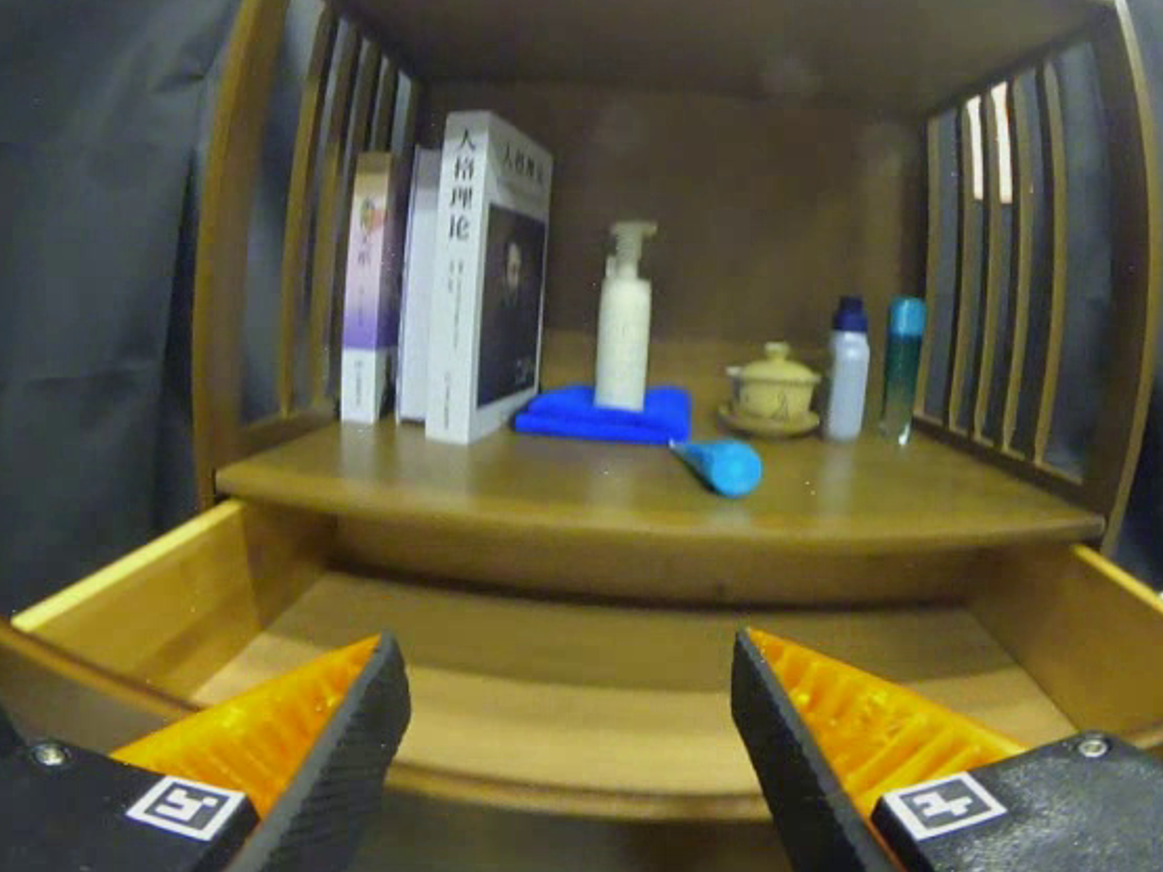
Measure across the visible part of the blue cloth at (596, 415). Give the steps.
Actual span ≈ 13.9 cm
Edge pixels: (516, 415), (690, 415)
Span in pixels = 690 - 516 = 174 px
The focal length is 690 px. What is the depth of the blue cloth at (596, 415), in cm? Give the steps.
Distance from the camera = focal length * actual span / span in pixels = 690 * 13.9 / 174 = 55.1 cm
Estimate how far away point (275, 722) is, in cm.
10.1
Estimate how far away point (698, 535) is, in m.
0.33
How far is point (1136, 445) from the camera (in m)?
0.30
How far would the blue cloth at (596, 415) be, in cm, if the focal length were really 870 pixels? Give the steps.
Distance from the camera = focal length * actual span / span in pixels = 870 * 13.9 / 174 = 69.5 cm
